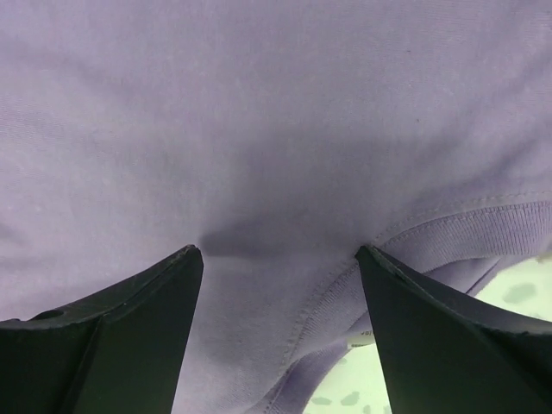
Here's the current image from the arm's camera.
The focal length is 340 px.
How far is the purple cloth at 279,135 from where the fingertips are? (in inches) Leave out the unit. 2.0
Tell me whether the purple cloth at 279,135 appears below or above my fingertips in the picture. above
